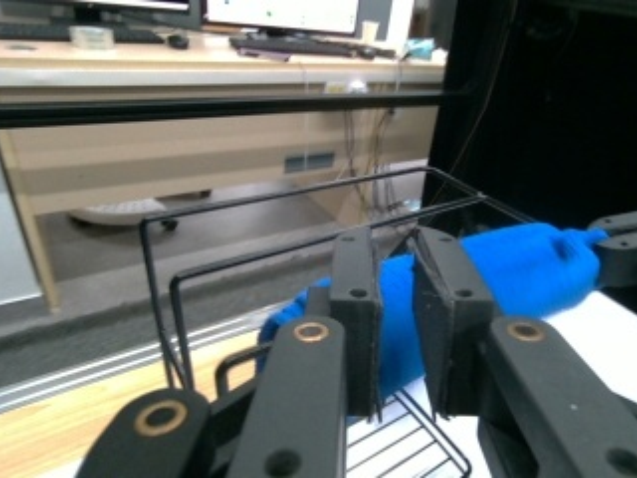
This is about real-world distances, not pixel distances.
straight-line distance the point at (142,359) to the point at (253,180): 0.7 metres.
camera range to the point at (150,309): 1.4 metres.
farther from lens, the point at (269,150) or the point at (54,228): The point at (54,228).
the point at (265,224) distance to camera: 1.9 metres.
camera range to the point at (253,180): 1.5 metres.
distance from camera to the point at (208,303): 1.5 metres.
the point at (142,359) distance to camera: 1.2 metres.
